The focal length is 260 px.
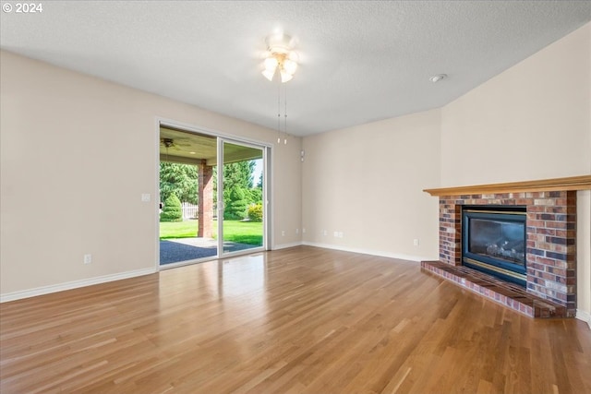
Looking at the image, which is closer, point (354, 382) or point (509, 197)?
point (354, 382)

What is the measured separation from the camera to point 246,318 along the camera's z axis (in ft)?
7.88

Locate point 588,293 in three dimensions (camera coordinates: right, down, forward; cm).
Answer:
(265, 88, 233)

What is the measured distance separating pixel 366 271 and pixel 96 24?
431cm

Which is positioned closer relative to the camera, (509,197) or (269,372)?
(269,372)

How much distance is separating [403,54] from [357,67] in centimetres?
52

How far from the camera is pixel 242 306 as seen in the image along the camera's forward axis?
268 centimetres

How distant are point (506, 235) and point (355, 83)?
2.76 metres

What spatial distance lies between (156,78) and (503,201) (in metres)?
4.70

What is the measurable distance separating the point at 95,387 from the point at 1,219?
2513 millimetres

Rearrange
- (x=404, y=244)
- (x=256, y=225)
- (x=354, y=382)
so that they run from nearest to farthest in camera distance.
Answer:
(x=354, y=382) < (x=404, y=244) < (x=256, y=225)

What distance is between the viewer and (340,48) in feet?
8.95

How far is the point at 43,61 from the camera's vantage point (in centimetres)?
302

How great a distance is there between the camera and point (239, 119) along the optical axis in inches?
204

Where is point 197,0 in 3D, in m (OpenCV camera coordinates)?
(-0.79, -1.57, 2.06)

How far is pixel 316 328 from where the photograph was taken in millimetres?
2223

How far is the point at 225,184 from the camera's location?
16.6ft

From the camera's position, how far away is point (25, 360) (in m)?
1.77

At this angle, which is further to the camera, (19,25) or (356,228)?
(356,228)

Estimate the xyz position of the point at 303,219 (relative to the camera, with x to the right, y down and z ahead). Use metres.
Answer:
(0.20, 0.57, 6.58)

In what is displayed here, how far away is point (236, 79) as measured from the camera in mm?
3453

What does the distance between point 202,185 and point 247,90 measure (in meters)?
3.68

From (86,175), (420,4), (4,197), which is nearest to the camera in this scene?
(420,4)
